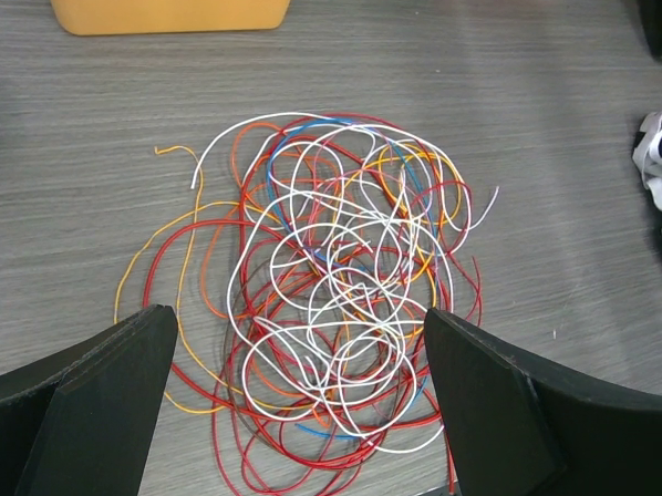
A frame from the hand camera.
Input: The yellow bin at column 82, row 16 - right of the hand or not?
Output: no
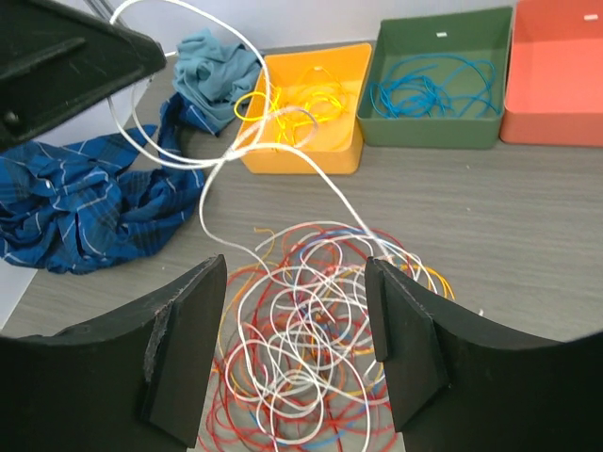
Input: The orange bin at column 268, row 160 - right of the hand or not?
Output: no
